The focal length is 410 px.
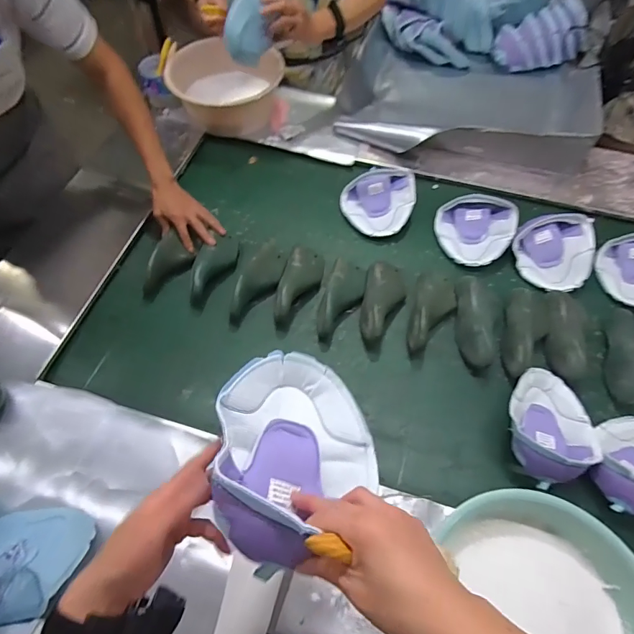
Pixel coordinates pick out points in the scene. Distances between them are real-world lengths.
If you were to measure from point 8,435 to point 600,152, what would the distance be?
59.05 inches

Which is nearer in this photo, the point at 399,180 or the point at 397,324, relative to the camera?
the point at 397,324

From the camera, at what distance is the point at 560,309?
2.783ft

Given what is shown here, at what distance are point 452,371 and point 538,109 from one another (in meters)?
0.849

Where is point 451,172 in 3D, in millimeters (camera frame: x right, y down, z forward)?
(351, -377, 1081)

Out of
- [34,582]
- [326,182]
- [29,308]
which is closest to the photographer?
[34,582]

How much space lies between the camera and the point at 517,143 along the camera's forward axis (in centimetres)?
103.7

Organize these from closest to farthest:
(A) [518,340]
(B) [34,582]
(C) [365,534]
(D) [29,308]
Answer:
(C) [365,534], (B) [34,582], (A) [518,340], (D) [29,308]

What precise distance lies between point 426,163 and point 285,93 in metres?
0.467

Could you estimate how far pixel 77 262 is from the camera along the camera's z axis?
97.7 cm

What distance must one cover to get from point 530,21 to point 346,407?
140.9 centimetres

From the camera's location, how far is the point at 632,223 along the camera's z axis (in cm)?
103.1

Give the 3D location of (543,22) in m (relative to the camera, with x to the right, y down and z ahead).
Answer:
(0.672, -0.875, 1.228)

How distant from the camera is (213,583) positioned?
62.5 cm

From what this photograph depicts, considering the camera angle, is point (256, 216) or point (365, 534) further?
point (256, 216)

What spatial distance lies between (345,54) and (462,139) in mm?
491

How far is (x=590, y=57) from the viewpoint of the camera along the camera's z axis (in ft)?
3.751

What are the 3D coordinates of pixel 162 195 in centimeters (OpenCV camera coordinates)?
(-34.1, -26.7, 91.0)

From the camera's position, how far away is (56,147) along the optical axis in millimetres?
1054

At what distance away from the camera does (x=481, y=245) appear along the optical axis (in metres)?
0.947

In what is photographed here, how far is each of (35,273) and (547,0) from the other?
161.3cm

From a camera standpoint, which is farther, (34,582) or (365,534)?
(34,582)

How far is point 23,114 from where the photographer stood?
0.943m
